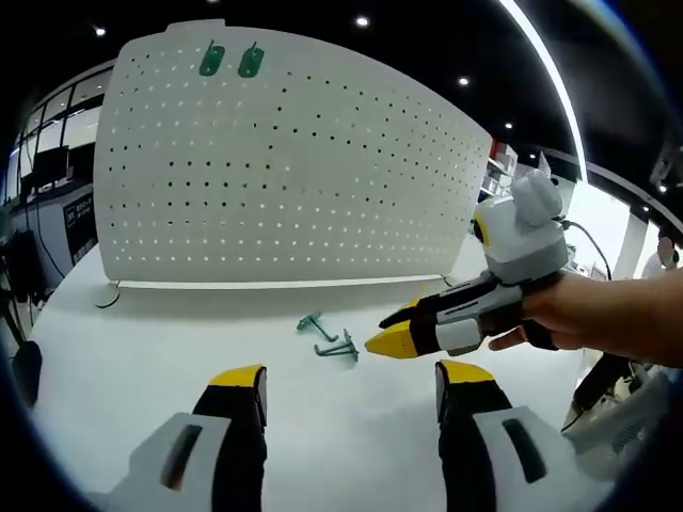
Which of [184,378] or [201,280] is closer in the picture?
[184,378]

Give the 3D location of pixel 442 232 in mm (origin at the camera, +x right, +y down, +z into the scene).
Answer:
(201, -62, 446)

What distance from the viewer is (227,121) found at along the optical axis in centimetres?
20.2

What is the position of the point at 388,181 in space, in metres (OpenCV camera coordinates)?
(0.065, -0.125, 0.336)

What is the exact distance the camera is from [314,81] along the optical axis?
218mm

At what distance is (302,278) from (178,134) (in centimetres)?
28.1

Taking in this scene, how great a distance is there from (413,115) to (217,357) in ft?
1.39

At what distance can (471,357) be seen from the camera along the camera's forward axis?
0.28 metres

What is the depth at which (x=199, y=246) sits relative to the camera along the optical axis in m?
0.26

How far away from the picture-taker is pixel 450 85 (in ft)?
8.14

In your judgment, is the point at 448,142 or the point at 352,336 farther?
the point at 448,142

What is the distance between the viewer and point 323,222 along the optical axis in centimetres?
32.4

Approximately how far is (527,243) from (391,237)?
11.10 inches

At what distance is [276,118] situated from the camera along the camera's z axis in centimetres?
22.7

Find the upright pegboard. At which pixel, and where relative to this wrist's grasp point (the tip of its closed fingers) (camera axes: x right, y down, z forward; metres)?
[278,171], offset (-0.086, -0.165, 0.137)

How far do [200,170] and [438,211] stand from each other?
40.9 centimetres

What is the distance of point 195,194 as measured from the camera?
226mm

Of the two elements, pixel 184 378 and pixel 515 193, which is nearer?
pixel 515 193
